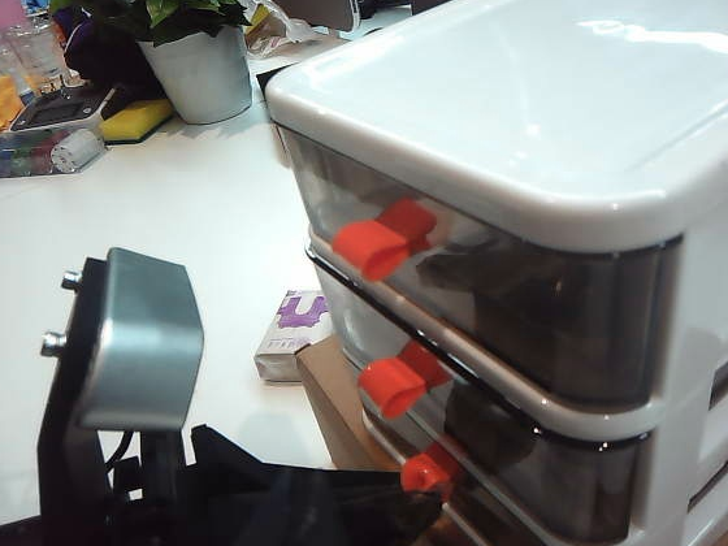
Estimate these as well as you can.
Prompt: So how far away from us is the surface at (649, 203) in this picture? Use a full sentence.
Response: The depth of the surface at (649, 203) is 3.9 inches.

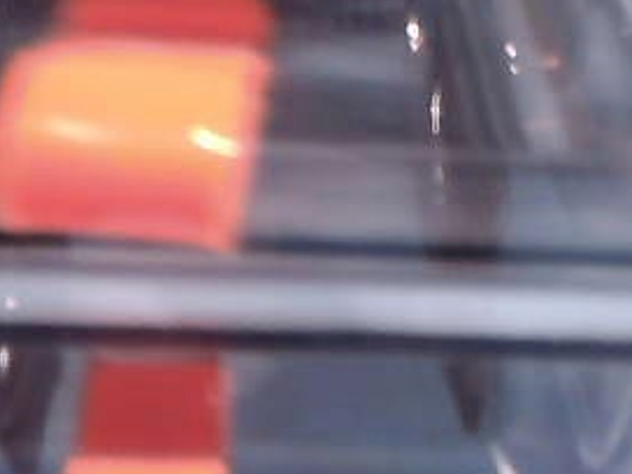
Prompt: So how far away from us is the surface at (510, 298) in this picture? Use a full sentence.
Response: The depth of the surface at (510, 298) is 4.2 inches.

